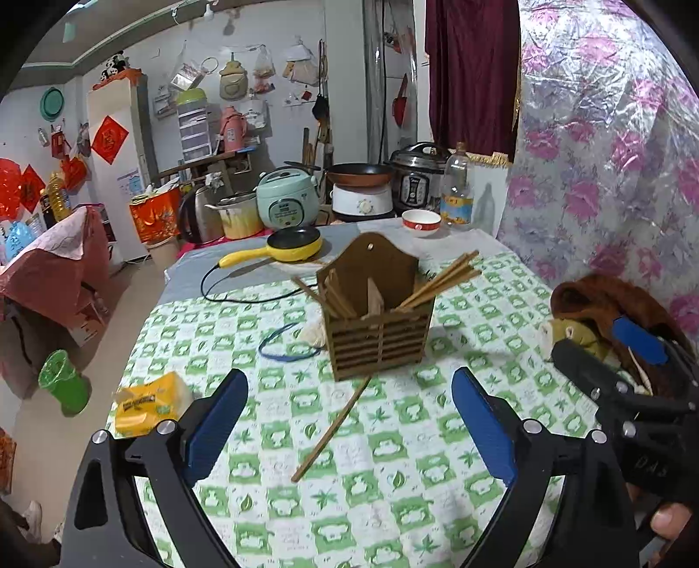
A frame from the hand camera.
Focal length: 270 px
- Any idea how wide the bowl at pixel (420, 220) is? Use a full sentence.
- A grasp on the bowl at pixel (420, 220) requires a jaw opening of about 0.112 meters.
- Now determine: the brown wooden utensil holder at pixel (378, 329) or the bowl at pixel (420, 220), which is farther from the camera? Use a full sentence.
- Between the brown wooden utensil holder at pixel (378, 329) and the bowl at pixel (420, 220), the object deeper in the scene is the bowl.
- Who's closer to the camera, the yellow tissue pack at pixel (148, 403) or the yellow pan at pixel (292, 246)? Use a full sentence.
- When the yellow tissue pack at pixel (148, 403) and the yellow pan at pixel (292, 246) are compared by distance to the camera, the closer is the yellow tissue pack.
